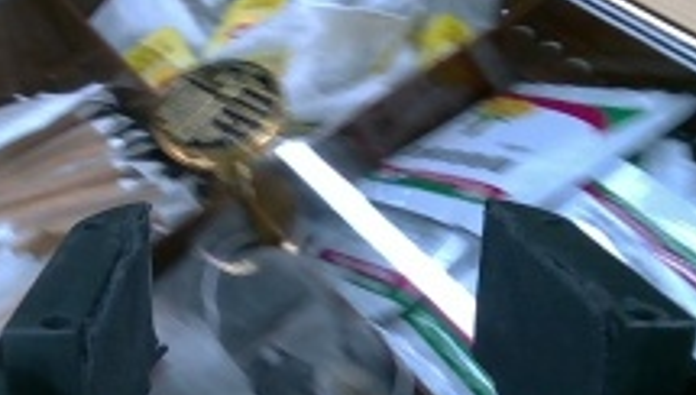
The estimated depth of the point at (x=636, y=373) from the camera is 6.9 cm.
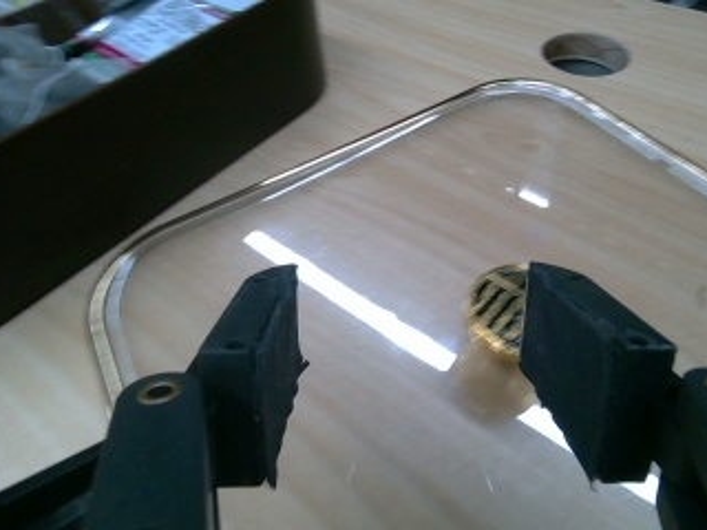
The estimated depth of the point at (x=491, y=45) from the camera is 29.3 cm.
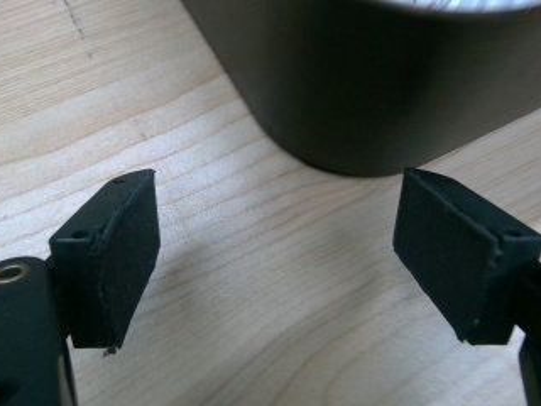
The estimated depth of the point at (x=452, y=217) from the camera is 7.7 cm.
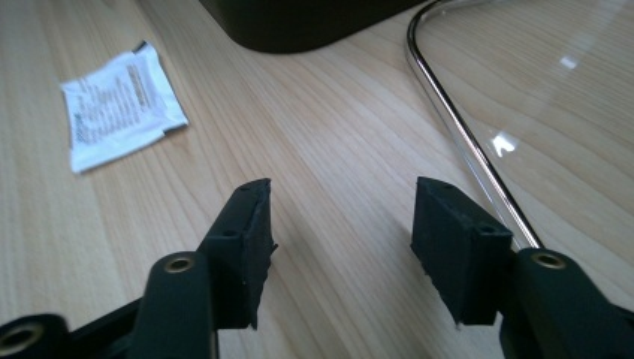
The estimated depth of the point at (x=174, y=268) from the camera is 6.2 cm.
